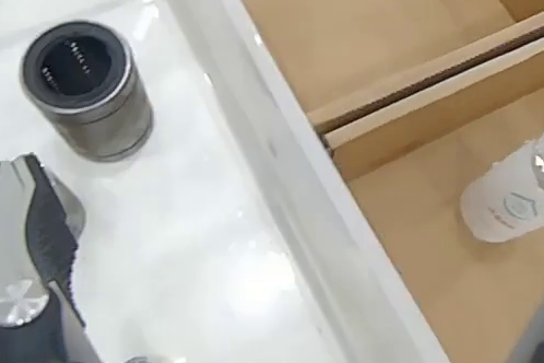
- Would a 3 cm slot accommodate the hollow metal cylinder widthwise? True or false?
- false
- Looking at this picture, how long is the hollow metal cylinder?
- 7.5 cm
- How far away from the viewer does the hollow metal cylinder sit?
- 26.3 cm
